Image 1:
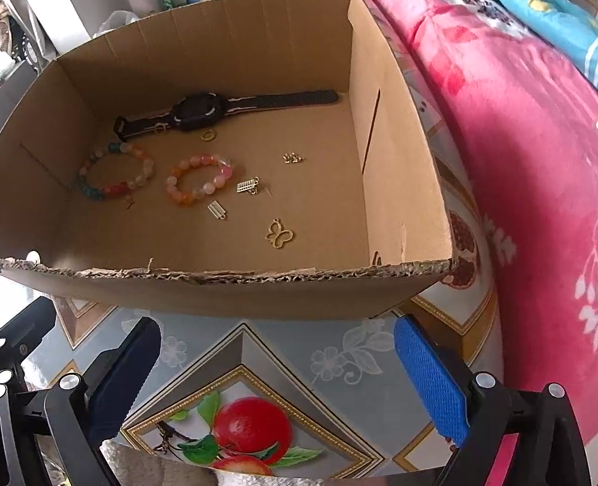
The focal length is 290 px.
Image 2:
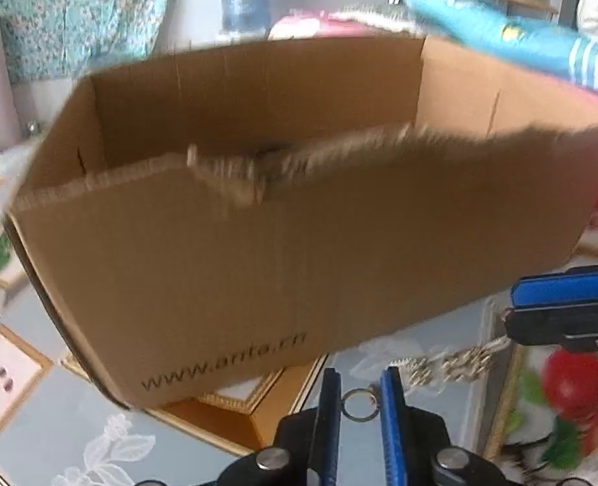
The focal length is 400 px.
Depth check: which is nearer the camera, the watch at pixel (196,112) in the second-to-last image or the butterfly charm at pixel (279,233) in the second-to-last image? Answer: The butterfly charm.
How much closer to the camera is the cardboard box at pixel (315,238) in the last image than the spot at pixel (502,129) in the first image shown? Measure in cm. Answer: 7.9 cm.
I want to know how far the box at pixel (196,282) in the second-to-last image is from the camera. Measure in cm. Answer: 8.4 cm.
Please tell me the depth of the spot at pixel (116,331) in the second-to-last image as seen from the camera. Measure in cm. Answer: 18.0 cm.
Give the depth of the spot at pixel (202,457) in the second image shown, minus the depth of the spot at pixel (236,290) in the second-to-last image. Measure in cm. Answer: 5.4 cm.
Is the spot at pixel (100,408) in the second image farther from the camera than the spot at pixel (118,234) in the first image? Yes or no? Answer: No.
